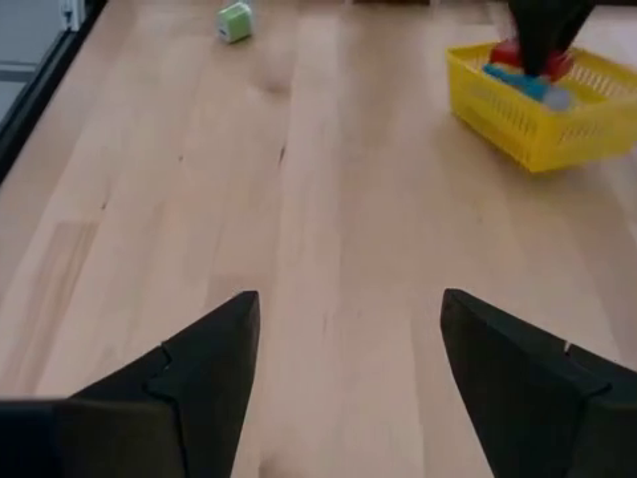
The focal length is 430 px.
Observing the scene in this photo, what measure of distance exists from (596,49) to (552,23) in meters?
0.224

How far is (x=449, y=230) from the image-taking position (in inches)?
13.39

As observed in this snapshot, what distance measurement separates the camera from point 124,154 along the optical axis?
376mm

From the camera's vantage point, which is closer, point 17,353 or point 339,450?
point 339,450

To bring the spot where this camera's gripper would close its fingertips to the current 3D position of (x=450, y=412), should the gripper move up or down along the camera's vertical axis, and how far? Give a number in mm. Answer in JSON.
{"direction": "down", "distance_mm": 88}

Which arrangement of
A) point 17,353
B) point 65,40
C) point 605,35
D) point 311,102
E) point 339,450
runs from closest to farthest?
point 339,450
point 17,353
point 311,102
point 65,40
point 605,35

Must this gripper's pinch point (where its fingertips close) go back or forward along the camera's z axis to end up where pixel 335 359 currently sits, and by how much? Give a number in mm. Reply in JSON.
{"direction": "forward", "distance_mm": 170}

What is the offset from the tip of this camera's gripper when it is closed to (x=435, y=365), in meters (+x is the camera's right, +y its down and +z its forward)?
(0.066, 0.064, 0.170)

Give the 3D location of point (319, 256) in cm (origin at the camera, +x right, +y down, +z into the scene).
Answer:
(0.0, 1.3, 32.3)

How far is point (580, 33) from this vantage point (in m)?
0.511

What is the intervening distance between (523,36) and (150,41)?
378mm

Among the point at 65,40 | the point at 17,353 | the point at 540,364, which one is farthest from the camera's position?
the point at 65,40

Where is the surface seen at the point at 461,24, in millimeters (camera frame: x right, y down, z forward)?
(170, -256, 512)

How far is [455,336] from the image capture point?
98 millimetres

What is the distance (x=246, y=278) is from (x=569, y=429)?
0.264 meters

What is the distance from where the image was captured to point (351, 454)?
247 millimetres

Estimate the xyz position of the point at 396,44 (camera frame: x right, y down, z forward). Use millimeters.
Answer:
(87, -220, 484)

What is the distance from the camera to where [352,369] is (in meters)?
0.275

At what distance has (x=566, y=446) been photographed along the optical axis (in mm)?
63

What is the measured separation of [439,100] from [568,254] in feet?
0.637

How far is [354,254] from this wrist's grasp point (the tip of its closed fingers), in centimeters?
21.7

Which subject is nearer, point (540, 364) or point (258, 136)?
point (540, 364)

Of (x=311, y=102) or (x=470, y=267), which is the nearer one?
(x=470, y=267)

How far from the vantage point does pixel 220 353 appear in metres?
0.074

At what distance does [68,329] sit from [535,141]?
1.174ft

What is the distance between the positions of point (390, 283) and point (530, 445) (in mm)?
241

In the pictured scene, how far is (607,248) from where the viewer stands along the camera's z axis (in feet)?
1.099
